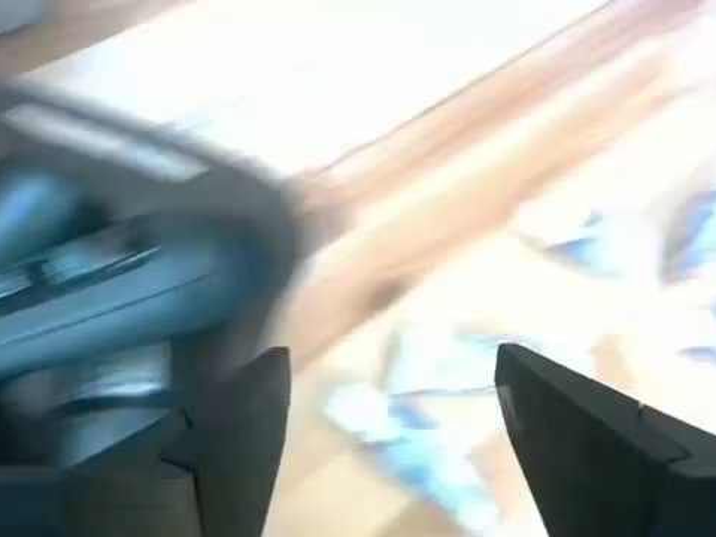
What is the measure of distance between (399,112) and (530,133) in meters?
0.085

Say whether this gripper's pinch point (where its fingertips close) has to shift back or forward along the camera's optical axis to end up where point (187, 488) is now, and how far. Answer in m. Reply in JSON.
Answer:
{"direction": "back", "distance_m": 0.056}

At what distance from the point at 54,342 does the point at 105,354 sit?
0.017 meters

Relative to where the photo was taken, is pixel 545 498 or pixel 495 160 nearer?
pixel 545 498

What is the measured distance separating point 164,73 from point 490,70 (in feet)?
0.586

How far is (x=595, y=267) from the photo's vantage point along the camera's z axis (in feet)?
0.968

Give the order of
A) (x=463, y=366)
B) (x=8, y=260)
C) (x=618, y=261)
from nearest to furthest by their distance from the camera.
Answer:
(x=8, y=260) < (x=463, y=366) < (x=618, y=261)

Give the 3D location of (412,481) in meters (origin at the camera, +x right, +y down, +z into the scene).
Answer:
(0.027, 0.104, 0.235)

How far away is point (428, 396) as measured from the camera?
252 mm

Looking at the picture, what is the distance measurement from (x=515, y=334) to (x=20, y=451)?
0.765 feet

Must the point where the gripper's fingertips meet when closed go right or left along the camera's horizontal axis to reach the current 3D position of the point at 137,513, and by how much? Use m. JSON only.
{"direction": "left", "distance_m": 0.030}

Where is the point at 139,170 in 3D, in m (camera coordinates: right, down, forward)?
(-0.072, -0.032, 0.159)

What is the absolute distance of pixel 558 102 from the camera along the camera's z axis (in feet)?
0.974

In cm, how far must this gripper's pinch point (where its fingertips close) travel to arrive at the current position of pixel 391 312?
14.0

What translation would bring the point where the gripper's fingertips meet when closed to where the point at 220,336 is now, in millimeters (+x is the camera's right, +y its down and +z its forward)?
(-60, 5, 65)

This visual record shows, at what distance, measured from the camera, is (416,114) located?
0.264 m

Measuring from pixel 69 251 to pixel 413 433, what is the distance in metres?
0.173

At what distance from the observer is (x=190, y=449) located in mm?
60

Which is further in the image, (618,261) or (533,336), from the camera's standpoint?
(618,261)

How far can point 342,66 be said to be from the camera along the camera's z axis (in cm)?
25.2

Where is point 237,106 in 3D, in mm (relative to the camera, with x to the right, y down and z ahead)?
(-58, -78, 232)

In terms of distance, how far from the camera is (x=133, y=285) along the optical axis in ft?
0.497

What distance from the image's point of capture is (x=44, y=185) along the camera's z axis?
0.501 ft

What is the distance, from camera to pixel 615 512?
67 mm

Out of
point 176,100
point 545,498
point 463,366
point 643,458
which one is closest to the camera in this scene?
point 643,458

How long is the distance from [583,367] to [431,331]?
0.103 meters

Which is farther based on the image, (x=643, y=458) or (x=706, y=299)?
(x=706, y=299)
